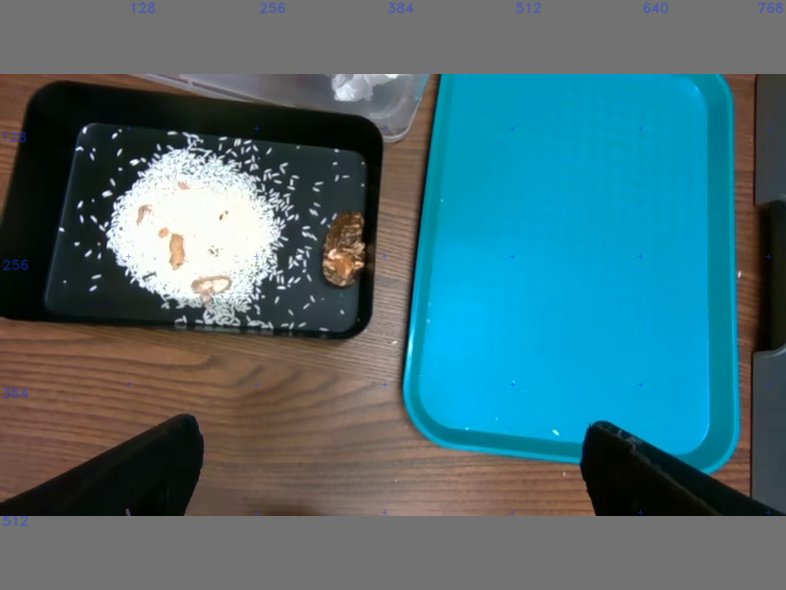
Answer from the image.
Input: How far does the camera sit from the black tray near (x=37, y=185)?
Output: 301mm.
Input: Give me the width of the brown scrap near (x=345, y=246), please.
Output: 32mm.
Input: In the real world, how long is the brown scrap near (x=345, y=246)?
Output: 60mm.
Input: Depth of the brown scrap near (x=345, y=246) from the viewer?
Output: 322mm.
